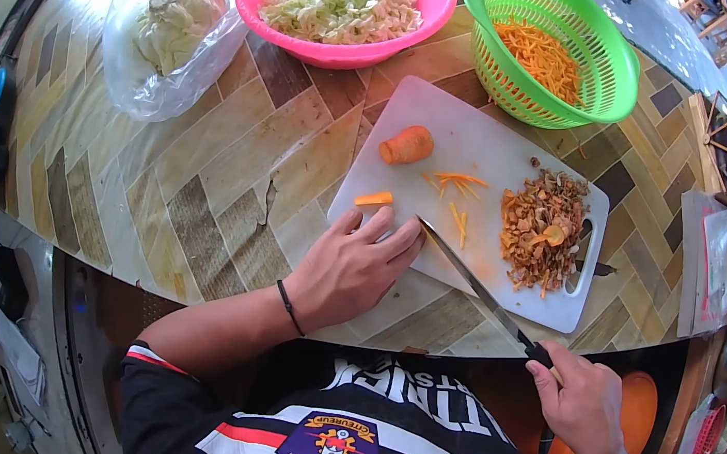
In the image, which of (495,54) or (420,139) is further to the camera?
(420,139)

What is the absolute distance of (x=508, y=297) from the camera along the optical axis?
1.059 ft

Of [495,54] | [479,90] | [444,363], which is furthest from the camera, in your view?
[444,363]

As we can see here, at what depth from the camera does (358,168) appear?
1.068ft

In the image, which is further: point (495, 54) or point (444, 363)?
point (444, 363)

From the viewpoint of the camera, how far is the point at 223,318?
25.5cm

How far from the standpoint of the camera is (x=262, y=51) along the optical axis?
1.109 feet

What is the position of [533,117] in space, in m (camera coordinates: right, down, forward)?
(0.181, -0.117, 0.290)

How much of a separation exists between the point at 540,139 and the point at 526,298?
0.670 feet

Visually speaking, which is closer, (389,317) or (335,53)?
(335,53)

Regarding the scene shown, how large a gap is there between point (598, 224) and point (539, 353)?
217 mm

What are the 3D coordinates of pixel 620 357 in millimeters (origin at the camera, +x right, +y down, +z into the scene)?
(630, 353, 556)

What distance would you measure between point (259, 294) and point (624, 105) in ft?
1.402

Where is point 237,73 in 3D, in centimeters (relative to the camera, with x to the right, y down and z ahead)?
(-15.8, -17.9, 33.0)

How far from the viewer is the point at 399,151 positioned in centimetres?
30.7

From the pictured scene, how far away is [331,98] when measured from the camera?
33.9 cm

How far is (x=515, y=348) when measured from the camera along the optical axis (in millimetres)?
327

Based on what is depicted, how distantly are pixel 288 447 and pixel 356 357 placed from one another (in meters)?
0.175

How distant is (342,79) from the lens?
34.1 centimetres

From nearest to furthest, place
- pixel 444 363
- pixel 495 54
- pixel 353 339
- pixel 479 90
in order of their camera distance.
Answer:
pixel 495 54 < pixel 353 339 < pixel 479 90 < pixel 444 363

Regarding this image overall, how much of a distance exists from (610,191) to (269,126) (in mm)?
468

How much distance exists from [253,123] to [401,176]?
17.4cm

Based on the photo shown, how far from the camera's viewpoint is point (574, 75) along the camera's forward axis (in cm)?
32.8
